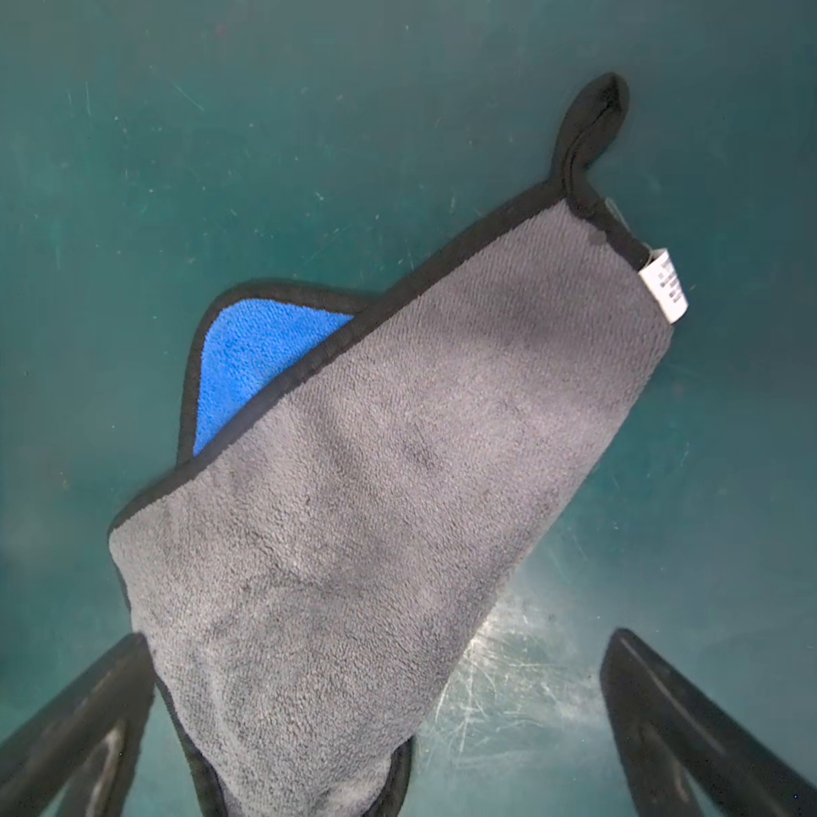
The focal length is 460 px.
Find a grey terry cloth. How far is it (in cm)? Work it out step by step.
Location: (318, 557)
Edge pixels: (177, 720), (648, 291)
Size in the image = √((648 − 177)² + (720 − 291)²) = 637 px
Actual size ≈ 28.9 cm
Depth = focal length × actual size ÷ size in the image = 460 × 28.9 ÷ 637 = 20.9 cm
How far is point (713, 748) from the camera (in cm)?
6.4
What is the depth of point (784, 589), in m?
0.172
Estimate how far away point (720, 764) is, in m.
0.063
